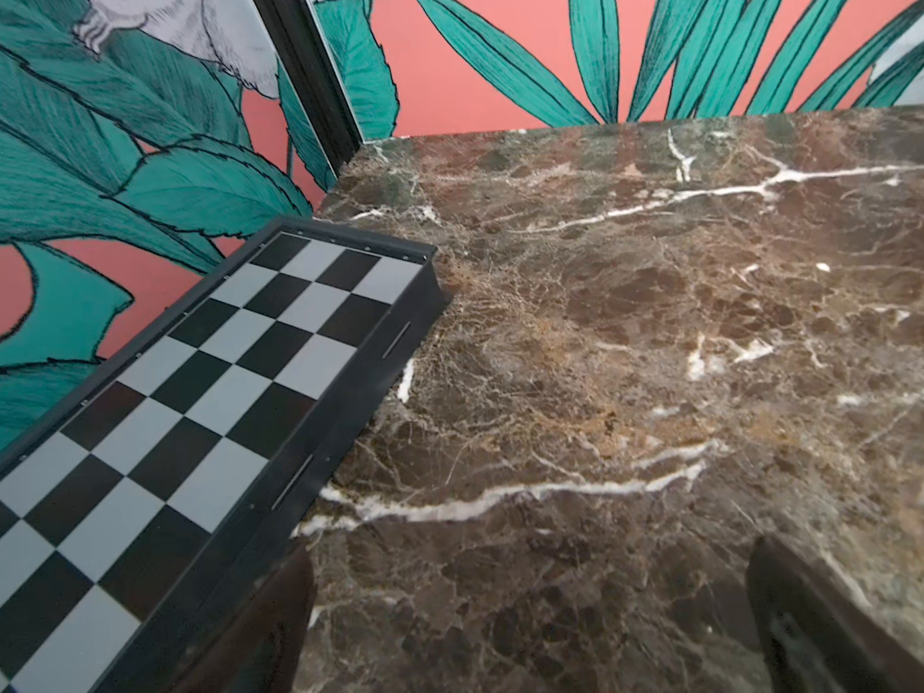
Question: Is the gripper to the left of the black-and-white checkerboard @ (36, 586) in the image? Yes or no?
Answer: no

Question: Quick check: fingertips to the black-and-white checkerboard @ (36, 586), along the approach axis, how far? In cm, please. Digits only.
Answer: 3.4

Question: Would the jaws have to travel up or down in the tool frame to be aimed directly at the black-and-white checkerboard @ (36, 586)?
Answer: down

